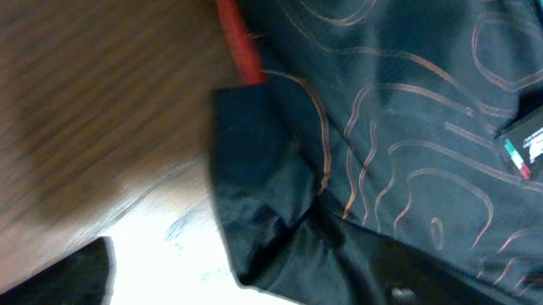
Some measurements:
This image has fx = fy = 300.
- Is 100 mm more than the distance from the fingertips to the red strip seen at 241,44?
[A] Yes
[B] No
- A
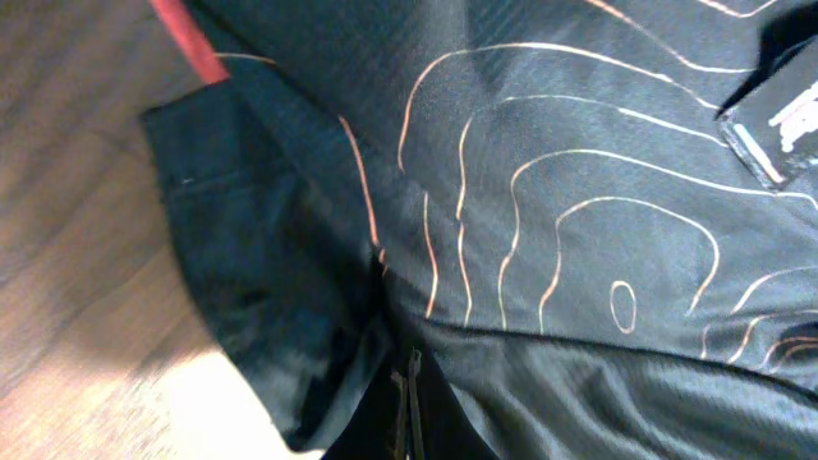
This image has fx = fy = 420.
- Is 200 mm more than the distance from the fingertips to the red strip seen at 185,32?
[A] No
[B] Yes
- B
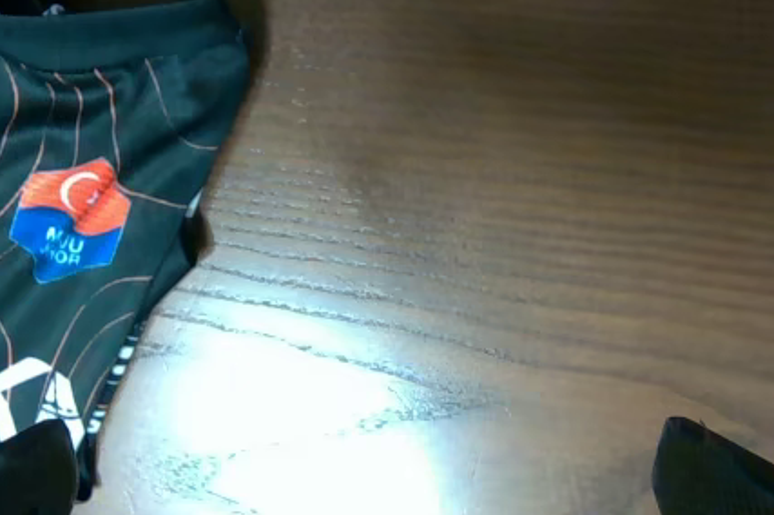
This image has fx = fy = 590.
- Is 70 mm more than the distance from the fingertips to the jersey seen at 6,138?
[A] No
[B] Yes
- A
